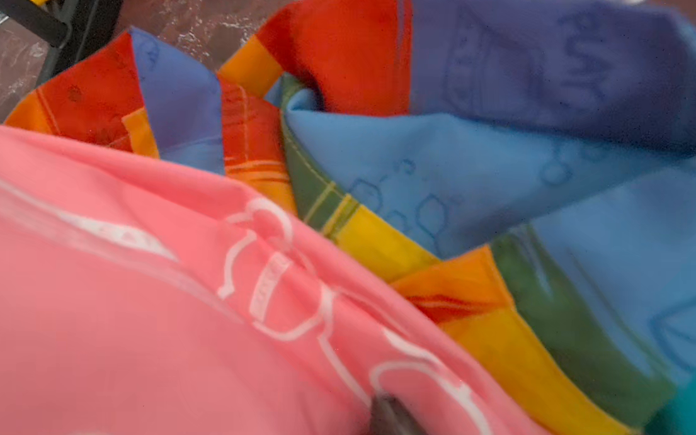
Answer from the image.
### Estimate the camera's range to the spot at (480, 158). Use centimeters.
It's 11.0 cm away.

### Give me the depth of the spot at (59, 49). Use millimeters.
It's 326 mm away.

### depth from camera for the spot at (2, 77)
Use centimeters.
It's about 41.9 cm away.

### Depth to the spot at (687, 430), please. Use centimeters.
It's 11.0 cm away.

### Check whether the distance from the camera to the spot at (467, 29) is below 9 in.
yes

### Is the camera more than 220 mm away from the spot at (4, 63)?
yes

